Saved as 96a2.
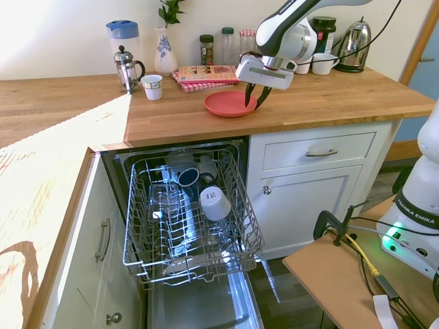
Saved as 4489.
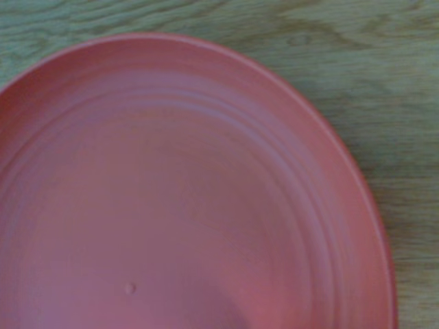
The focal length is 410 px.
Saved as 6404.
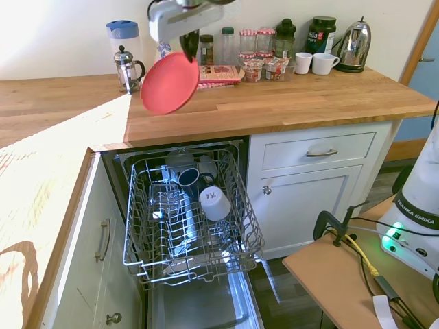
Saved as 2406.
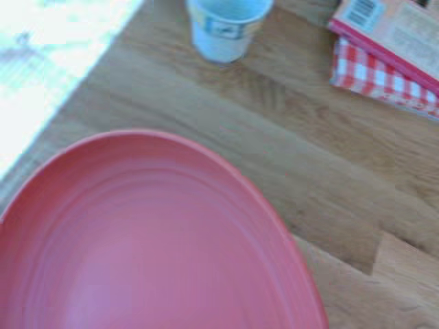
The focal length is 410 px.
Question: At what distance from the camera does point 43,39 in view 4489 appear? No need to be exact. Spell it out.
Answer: two hundred eleven millimetres

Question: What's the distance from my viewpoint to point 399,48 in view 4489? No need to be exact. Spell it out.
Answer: one hundred sixty-six millimetres

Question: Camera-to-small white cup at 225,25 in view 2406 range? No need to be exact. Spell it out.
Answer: three hundred ninety-six millimetres

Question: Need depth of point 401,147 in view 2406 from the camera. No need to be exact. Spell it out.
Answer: four hundred sixty-eight millimetres

